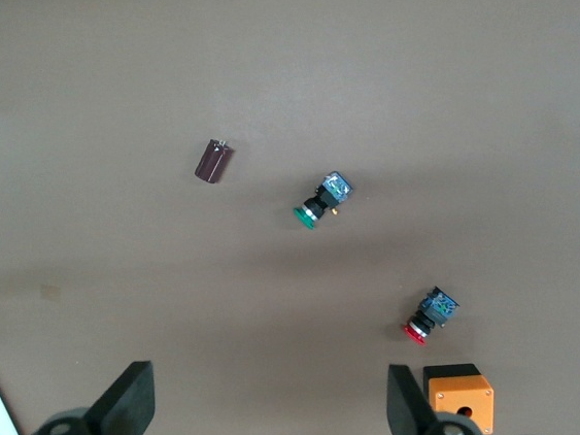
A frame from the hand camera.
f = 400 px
camera depth of the surface at (75, 183): 55.5cm
depth to the surface at (446, 378): 54.9cm
the surface at (166, 199) depth from viewpoint: 55.3cm
